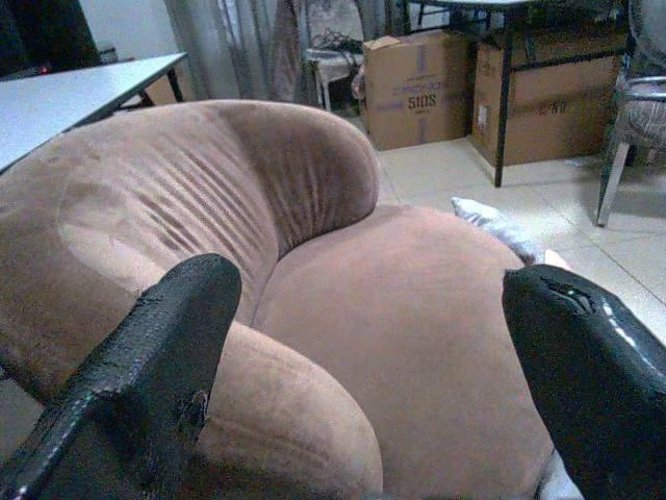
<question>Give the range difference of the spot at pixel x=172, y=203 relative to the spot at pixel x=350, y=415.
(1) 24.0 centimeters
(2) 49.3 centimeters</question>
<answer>1</answer>
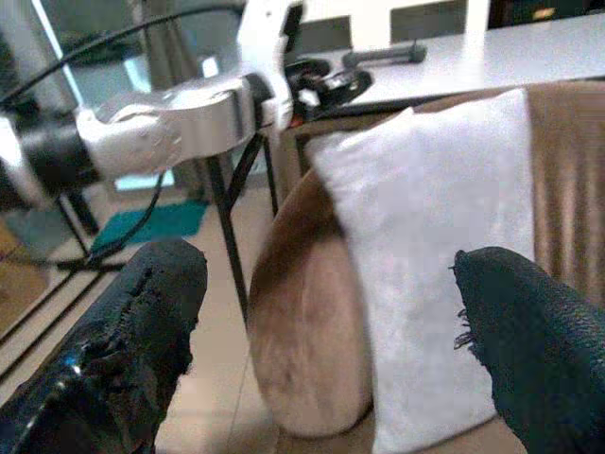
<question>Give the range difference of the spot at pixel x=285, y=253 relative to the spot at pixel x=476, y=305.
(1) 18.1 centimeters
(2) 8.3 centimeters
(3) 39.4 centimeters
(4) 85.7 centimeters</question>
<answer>3</answer>
